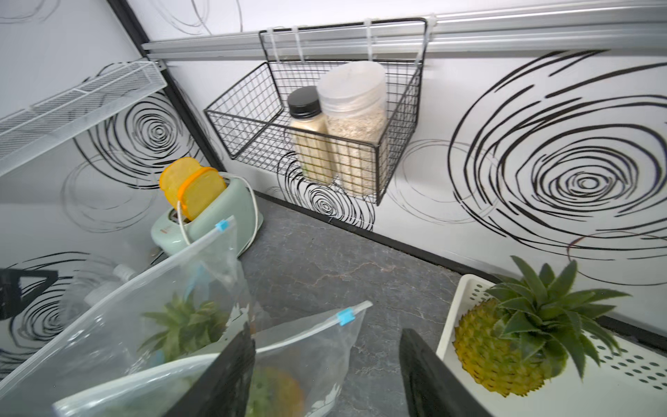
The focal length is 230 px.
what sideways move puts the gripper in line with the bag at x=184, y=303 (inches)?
Left: 7.6in
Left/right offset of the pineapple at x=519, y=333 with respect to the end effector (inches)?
Right: 8.2in
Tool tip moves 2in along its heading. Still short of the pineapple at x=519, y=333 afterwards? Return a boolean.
True
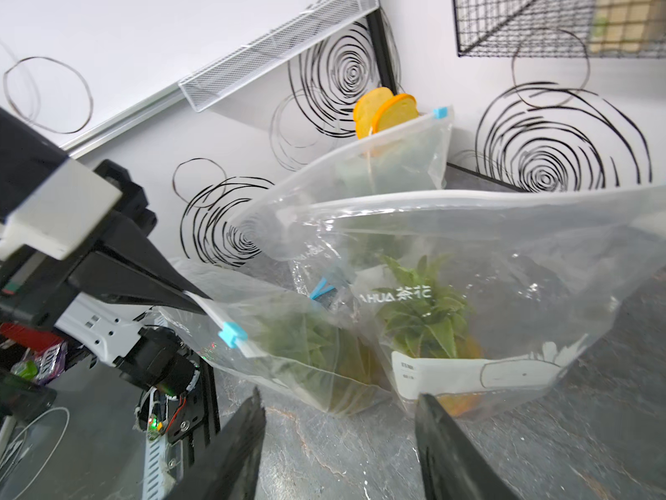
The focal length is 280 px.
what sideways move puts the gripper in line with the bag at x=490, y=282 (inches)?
Right: 4.3in
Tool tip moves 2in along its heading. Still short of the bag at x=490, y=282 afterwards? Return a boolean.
True
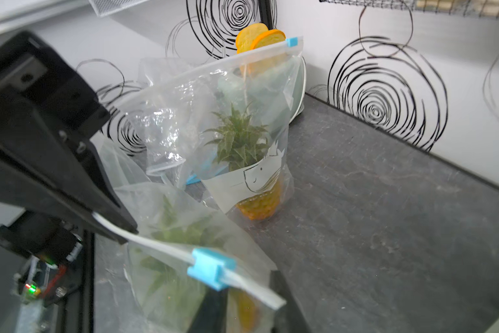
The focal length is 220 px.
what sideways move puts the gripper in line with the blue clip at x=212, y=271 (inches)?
Left: 0.6in
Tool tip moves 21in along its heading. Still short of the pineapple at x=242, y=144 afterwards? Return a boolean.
False
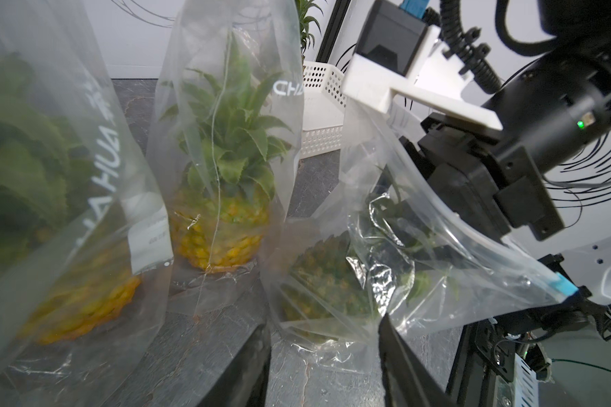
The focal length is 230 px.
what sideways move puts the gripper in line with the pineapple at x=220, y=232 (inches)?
Left: 3.5in
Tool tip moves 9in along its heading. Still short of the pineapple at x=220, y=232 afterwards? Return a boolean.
False
